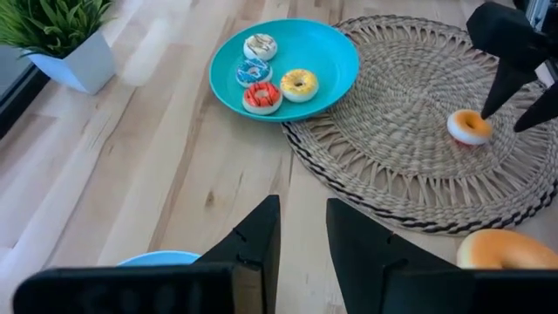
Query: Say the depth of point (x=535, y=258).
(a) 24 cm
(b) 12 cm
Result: a
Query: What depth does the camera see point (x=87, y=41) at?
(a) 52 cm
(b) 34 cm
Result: b
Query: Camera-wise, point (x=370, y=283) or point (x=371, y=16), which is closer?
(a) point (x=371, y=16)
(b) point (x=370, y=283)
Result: b
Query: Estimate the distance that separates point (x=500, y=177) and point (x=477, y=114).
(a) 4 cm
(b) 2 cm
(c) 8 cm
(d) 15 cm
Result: c
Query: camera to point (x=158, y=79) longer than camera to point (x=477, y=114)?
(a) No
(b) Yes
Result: b
